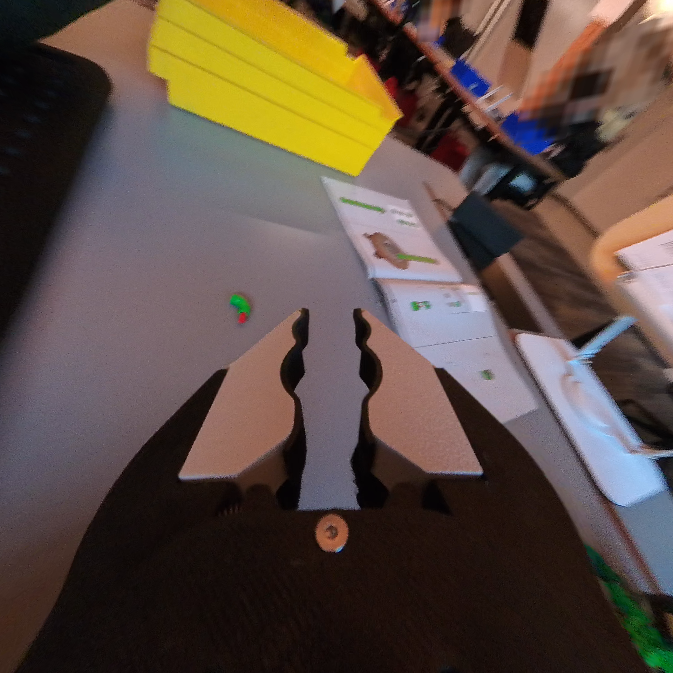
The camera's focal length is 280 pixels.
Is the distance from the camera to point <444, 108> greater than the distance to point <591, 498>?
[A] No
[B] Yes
B
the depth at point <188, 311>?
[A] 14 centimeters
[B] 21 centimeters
B
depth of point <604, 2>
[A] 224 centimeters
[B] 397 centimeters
A
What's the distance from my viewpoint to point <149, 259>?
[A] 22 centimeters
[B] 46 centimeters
A
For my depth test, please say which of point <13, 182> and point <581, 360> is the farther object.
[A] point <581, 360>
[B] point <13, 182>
A
